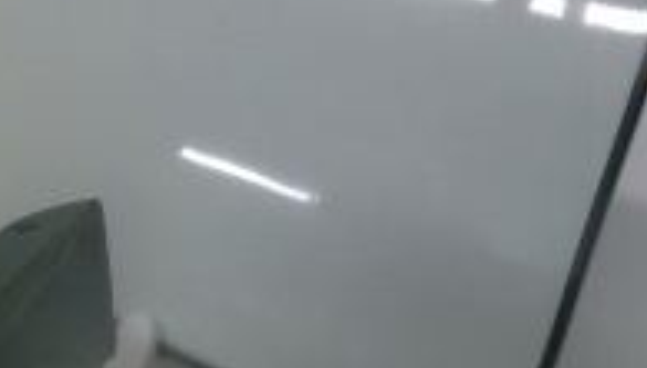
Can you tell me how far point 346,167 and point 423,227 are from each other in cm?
2.5

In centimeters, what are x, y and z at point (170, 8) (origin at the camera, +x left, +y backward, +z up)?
(4.3, -20.6, 5.0)

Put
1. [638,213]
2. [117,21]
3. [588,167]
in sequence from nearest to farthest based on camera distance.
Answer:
[588,167]
[117,21]
[638,213]

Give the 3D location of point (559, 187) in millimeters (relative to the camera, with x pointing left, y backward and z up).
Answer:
(-55, -165, -1)

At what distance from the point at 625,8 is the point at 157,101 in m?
0.126

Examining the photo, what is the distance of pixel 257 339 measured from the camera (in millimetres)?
200

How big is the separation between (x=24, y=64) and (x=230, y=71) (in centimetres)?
7.4

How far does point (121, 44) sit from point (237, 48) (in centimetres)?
3.9

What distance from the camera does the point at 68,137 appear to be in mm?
222

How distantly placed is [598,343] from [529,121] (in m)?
0.109

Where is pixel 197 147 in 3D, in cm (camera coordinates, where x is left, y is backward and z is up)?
(3.5, -20.4, 1.0)

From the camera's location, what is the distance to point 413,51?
0.178 meters

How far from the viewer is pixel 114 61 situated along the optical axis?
0.702 ft

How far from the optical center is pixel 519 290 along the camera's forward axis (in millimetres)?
168

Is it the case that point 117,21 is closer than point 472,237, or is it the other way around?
point 472,237

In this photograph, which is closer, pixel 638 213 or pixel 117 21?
pixel 117 21

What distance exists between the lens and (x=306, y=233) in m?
0.193

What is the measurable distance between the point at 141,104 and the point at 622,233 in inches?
7.39

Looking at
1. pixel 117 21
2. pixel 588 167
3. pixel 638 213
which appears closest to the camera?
pixel 588 167

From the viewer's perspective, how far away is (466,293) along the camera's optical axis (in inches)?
6.82

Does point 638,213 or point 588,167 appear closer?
point 588,167

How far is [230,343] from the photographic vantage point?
201 mm

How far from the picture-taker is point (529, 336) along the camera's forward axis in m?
0.167
